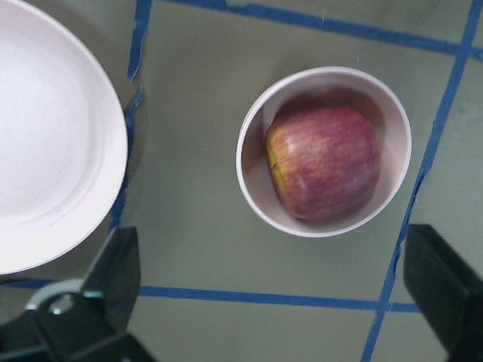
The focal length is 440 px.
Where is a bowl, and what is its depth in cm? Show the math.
Position in the image: (335, 86)
Edges: (236, 152), (410, 152)
Span in the image = 410 - 236 = 174 px
Actual span ≈ 11.9 cm
Distance = focal length × actual span / span in the image = 440 × 11.9 / 174 = 30.1 cm
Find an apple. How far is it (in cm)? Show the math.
Position in the image: (322, 149)
Edges: (272, 174), (378, 147)
Span in the image = √((378 - 272)² + (174 - 147)²) = 109 px
Actual span ≈ 7.0 cm
Distance = focal length × actual span / span in the image = 440 × 7.0 / 109 = 28.3 cm
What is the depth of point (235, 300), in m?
0.38
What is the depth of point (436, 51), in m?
0.34
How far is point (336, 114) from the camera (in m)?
0.28
